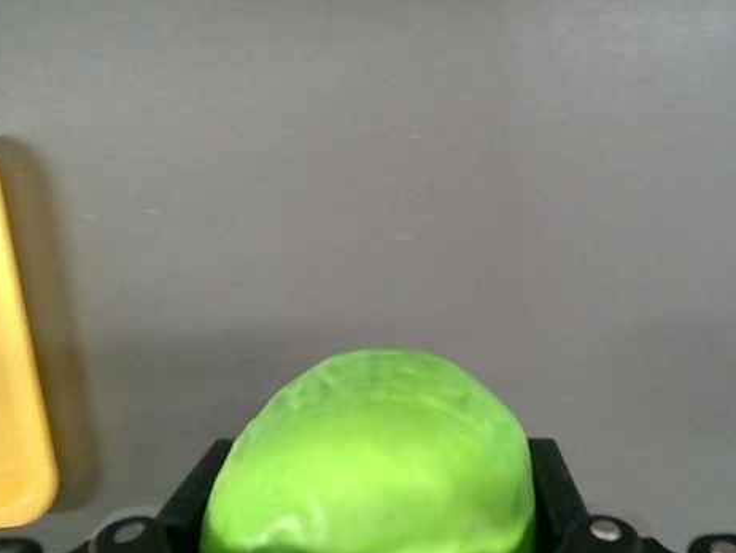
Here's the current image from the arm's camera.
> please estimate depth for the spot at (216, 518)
11.2 centimeters
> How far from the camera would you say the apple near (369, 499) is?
10.8 centimeters
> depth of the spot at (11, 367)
41.1 centimeters
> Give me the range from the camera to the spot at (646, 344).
37.8 centimeters
